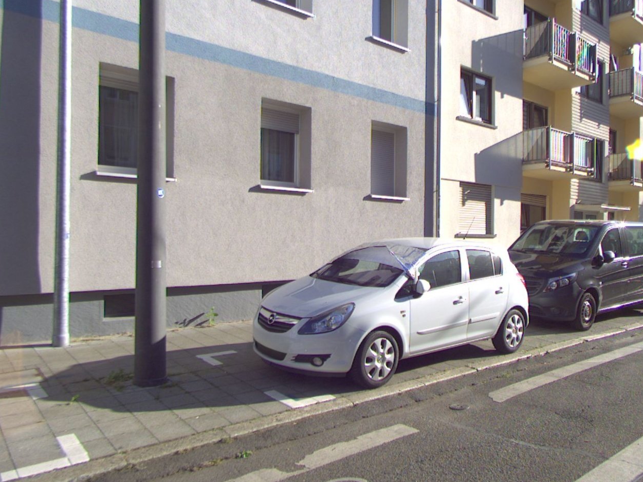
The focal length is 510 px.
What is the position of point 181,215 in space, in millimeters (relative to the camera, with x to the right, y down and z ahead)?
(-2084, -368, 7752)

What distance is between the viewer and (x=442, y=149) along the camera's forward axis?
11644mm

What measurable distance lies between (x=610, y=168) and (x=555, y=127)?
5.11m

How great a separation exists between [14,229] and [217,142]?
2.99 meters

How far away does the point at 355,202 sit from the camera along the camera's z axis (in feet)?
32.4

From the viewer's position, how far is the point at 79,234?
6.94 m

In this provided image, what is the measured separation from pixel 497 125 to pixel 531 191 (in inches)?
130

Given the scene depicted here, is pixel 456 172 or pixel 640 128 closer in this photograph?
pixel 456 172

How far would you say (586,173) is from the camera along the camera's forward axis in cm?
1489

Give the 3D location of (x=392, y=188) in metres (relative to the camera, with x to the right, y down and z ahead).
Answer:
(1.55, -1.10, 10.98)

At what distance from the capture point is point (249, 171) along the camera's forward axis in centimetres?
844

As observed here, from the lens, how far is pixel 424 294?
5.65 metres

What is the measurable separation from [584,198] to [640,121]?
19.0ft

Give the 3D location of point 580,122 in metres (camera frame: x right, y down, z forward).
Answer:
(8.16, -3.60, 15.65)

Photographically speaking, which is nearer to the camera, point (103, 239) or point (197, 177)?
point (103, 239)

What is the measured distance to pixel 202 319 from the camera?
810cm

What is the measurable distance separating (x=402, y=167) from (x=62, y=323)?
702cm

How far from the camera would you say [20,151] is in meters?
6.49

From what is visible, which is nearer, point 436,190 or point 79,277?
point 79,277

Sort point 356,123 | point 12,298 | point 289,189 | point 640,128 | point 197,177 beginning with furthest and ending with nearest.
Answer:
point 640,128 > point 356,123 > point 289,189 > point 197,177 > point 12,298

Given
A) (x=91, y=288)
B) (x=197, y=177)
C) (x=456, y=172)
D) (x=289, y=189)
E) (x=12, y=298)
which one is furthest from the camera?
(x=456, y=172)

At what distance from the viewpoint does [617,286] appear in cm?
902

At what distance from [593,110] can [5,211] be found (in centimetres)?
1650
